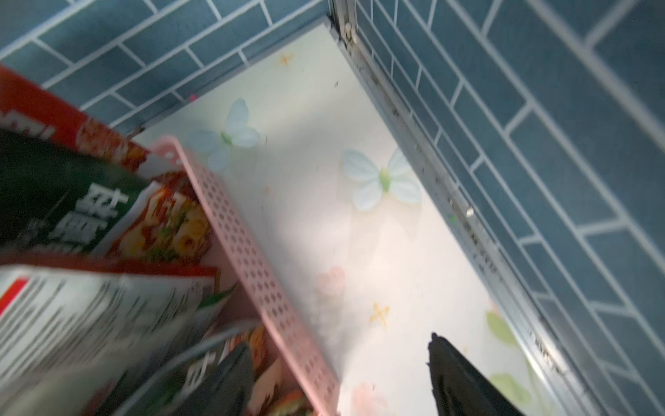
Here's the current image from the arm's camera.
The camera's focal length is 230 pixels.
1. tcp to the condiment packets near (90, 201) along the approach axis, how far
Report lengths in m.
For the fingertips to be even with the condiment packets near (90, 201), the arm must advance 0.095 m.
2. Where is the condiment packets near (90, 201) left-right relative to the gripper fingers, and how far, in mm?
Seen from the wrist camera, the condiment packets near (90, 201) is offset from the fingertips by 184 mm to the left.
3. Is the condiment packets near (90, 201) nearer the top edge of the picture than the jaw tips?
Yes.
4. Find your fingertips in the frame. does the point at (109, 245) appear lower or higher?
The point at (109, 245) is higher in the frame.
